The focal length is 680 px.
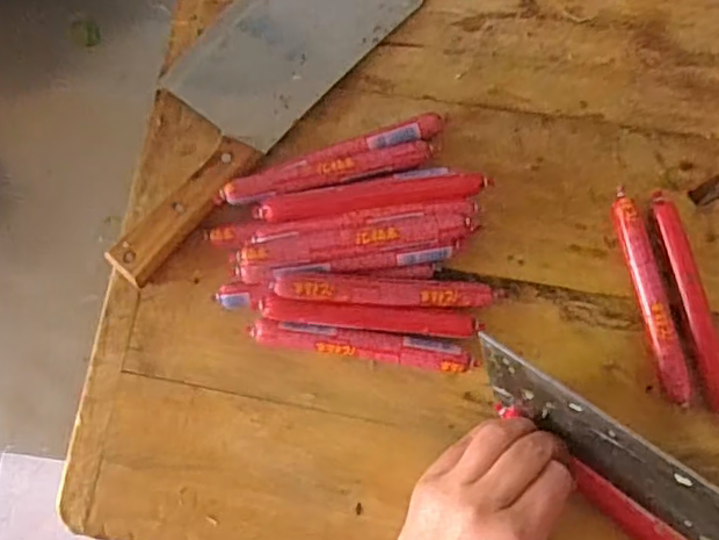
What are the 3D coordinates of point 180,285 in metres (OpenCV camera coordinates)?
(-0.114, 0.010, 0.438)

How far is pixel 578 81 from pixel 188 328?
309 mm

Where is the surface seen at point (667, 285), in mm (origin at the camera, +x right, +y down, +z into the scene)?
(195, 10, 430)

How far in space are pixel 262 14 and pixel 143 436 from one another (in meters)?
0.291

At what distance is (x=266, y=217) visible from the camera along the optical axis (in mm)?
431

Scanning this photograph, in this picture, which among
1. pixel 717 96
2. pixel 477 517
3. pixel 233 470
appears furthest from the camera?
pixel 717 96

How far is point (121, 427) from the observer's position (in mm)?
416

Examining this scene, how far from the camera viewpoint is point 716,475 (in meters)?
0.410

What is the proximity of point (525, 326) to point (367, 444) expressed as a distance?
0.406 ft

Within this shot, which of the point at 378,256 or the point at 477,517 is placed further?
the point at 378,256

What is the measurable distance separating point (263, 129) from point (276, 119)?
11 millimetres

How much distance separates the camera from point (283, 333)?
423mm

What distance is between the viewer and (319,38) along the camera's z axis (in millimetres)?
468

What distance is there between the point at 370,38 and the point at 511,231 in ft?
0.540

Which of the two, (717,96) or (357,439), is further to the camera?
(717,96)

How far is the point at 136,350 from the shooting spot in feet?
1.414

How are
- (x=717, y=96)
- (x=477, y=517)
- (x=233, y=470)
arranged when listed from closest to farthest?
1. (x=477, y=517)
2. (x=233, y=470)
3. (x=717, y=96)

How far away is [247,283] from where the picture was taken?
1.393ft

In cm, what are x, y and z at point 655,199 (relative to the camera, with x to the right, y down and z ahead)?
(19.5, -4.6, 44.5)

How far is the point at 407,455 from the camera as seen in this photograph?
1.373 ft

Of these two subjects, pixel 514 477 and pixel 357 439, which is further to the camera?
pixel 357 439

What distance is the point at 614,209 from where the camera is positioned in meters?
0.441

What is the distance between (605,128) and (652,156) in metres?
0.036
